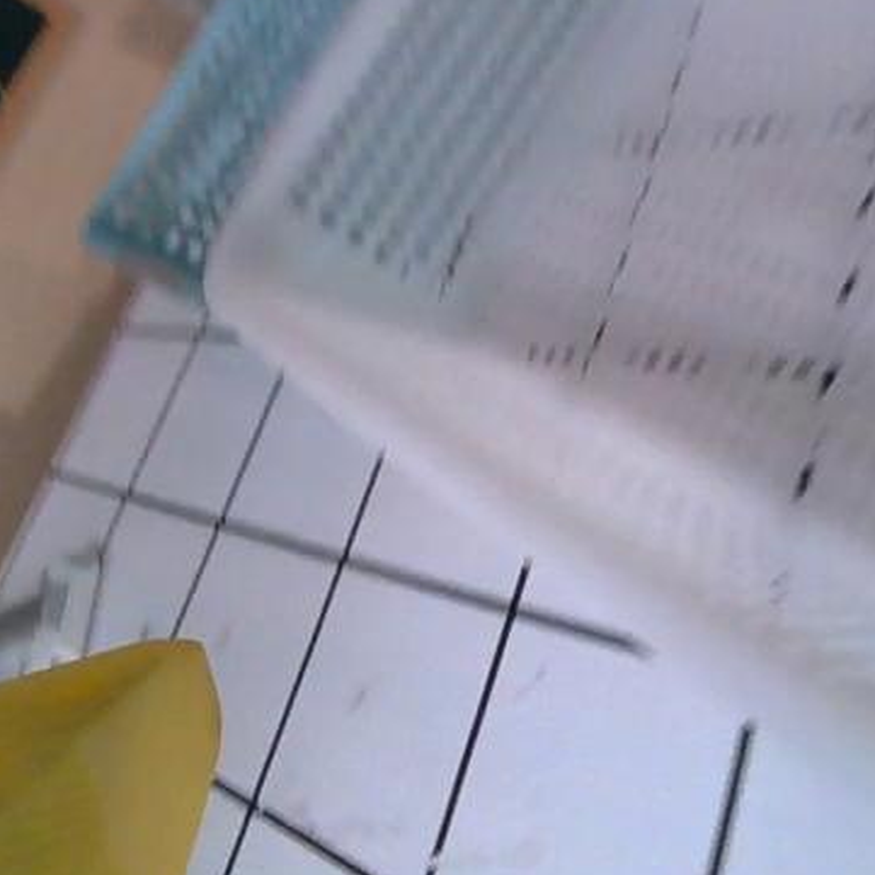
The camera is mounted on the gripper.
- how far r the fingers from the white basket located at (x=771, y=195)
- 284 mm.
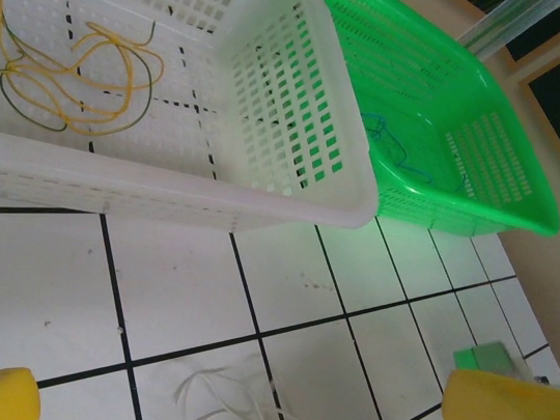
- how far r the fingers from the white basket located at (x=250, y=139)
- 274 mm.
